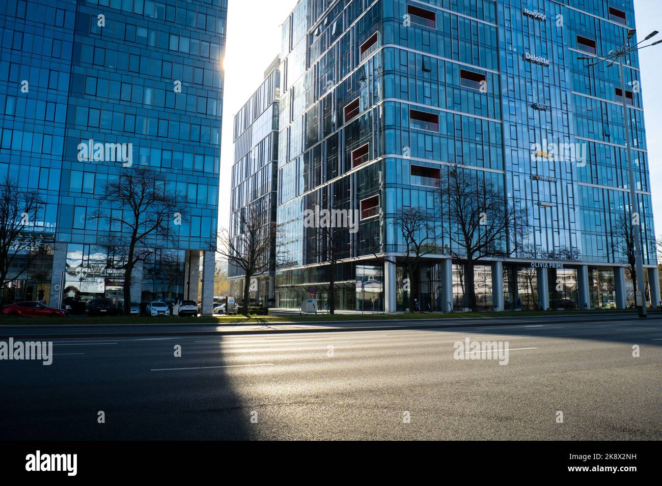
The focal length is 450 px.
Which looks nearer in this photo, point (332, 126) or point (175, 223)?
point (175, 223)

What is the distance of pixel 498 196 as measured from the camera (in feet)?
143

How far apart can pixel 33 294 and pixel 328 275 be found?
1339 inches

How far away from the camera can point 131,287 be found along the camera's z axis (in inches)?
1845

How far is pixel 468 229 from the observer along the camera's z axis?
43000 mm

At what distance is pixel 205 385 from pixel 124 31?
52404mm

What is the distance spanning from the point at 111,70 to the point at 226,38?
13.9m

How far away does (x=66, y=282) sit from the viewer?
44.8 m

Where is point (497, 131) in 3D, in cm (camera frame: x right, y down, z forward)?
(2074, -1388, 5628)

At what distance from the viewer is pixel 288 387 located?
7.29m

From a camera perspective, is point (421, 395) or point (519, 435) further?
point (421, 395)

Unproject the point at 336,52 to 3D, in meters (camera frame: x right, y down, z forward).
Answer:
(0.82, -26.61, 62.97)

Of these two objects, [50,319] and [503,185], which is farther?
[503,185]

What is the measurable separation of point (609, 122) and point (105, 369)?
77.2 m

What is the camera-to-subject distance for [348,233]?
5672cm

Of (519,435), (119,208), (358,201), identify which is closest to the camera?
(519,435)

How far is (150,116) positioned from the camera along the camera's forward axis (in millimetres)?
49125

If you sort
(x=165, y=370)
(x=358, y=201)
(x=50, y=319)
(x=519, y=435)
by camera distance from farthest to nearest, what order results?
(x=358, y=201) → (x=50, y=319) → (x=165, y=370) → (x=519, y=435)

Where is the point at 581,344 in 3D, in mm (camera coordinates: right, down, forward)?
(7549, 3064, 13609)

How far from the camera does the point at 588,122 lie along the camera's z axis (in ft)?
214

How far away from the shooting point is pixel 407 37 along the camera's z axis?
5253 centimetres

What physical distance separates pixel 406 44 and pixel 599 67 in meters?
35.7

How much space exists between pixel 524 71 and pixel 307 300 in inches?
1667
